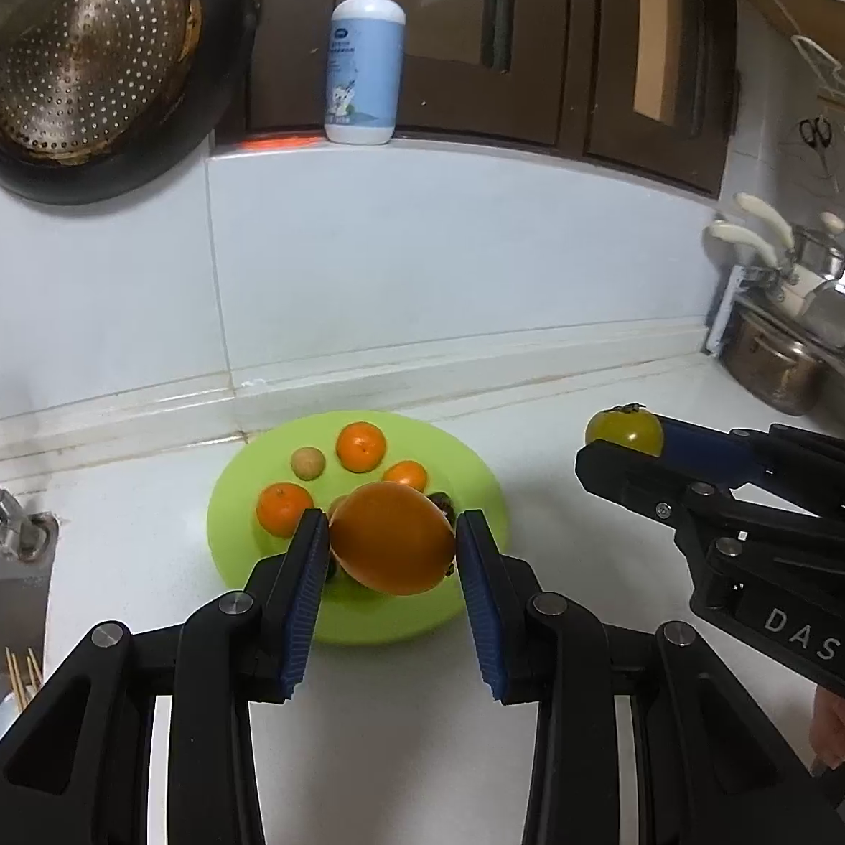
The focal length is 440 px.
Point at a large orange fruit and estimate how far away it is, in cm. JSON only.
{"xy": [394, 540], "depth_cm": 11.3}
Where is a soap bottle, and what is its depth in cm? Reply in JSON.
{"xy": [365, 59], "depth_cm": 26.1}
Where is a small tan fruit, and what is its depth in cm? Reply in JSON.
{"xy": [308, 462], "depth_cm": 34.2}
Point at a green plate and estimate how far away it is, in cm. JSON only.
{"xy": [240, 497], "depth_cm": 31.7}
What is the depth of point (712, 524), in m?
0.09
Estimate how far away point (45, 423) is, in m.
0.32
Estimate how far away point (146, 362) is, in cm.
33.7
